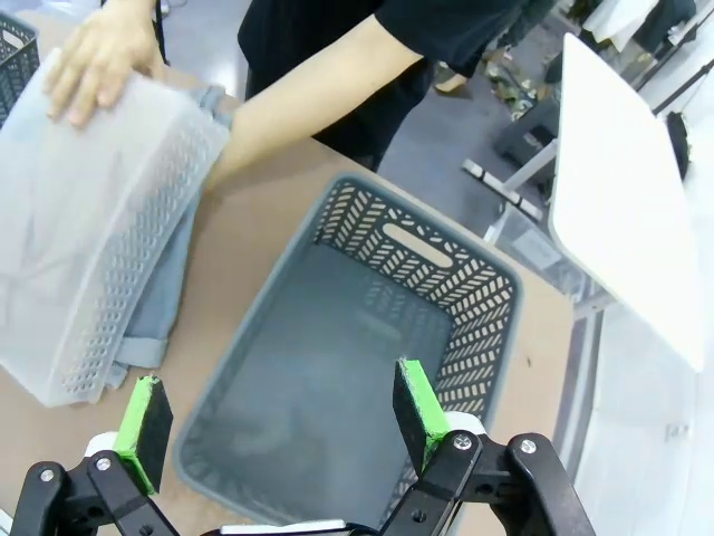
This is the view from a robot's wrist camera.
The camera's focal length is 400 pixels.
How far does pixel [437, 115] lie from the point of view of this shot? 203.0cm
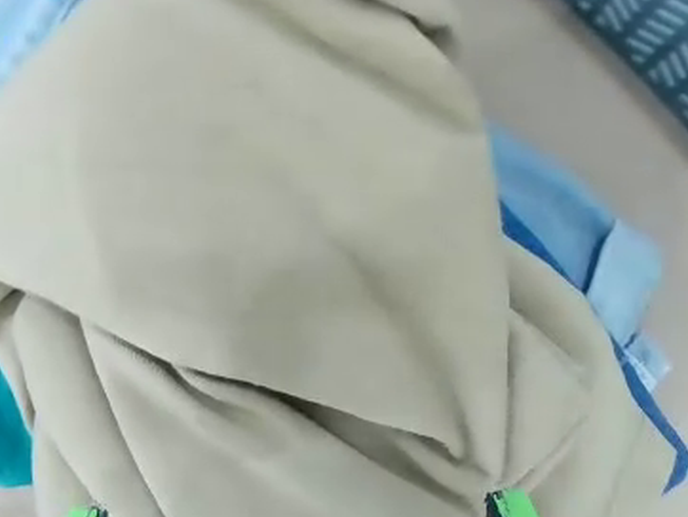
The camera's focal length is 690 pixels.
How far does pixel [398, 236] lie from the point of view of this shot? 16.8cm
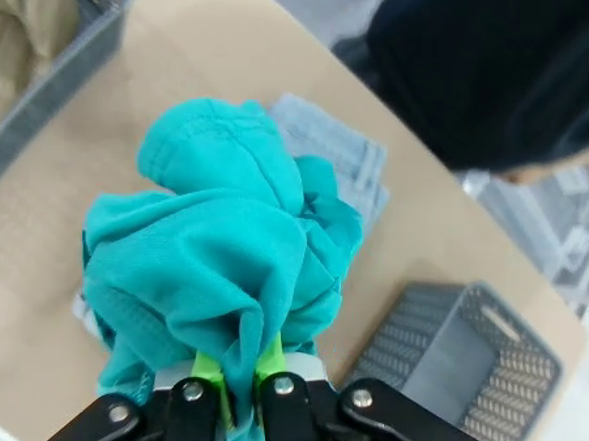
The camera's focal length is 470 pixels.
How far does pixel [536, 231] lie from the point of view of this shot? 173.5cm
